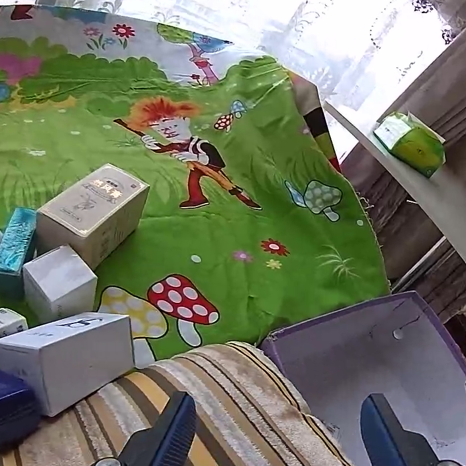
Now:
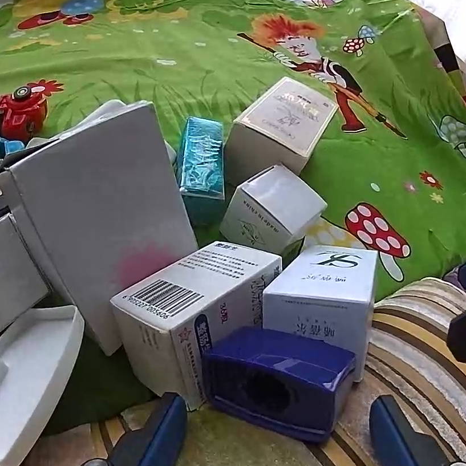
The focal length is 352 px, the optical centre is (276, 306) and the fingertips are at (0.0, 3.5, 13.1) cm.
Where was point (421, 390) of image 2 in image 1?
[105, 430]
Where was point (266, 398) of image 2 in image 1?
out of view
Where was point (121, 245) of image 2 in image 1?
out of view
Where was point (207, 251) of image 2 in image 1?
out of view
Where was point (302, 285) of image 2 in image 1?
[22, 338]
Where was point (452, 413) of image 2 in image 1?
[121, 448]
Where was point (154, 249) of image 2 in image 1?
out of view
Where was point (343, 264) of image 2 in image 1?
[77, 325]
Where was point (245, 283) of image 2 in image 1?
out of view
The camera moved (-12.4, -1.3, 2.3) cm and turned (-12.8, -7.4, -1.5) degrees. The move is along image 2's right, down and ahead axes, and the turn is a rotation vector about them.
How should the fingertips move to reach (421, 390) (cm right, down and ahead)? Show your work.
In image 1: (105, 430)
Lens distortion: too large to triangulate
Estimated depth ~ 13.8 cm
Right of the camera ~ 6.2 cm
Down from the camera ~ 3.6 cm
From the fingertips = (right, down, depth) - fingertips = (6.2, 3.6, 13.8) - (0.0, 3.5, 13.1) = (6.2, 0.1, 0.7) cm
Between the fingers? no
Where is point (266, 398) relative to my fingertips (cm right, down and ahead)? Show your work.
In image 1: out of view, so can't triangulate
Estimated depth ~ 11.8 cm
Right of the camera = (x - centre x) * depth / focal length = (266 - 276) * 11.8 / 352 = -0.3 cm
Down from the camera = (y - centre y) * depth / focal length = (398 - 306) * 11.8 / 352 = 3.1 cm
From the fingertips = (right, down, depth) - fingertips = (-0.3, 3.1, 11.8) - (0.0, 3.5, 13.1) = (-0.3, -0.4, -1.3) cm
Between the fingers? yes
